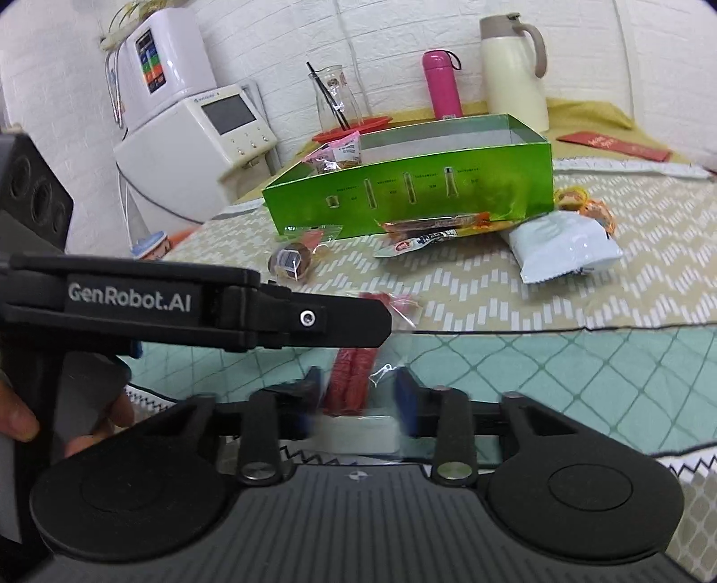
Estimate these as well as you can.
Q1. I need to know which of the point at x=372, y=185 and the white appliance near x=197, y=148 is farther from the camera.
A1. the white appliance near x=197, y=148

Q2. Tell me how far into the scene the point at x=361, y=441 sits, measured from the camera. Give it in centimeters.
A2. 11.9 cm

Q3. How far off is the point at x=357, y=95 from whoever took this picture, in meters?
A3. 0.733 m

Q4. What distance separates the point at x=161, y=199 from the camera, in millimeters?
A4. 817 mm

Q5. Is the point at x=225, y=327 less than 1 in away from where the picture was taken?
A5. no

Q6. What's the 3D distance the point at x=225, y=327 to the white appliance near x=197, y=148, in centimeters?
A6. 78.7 cm

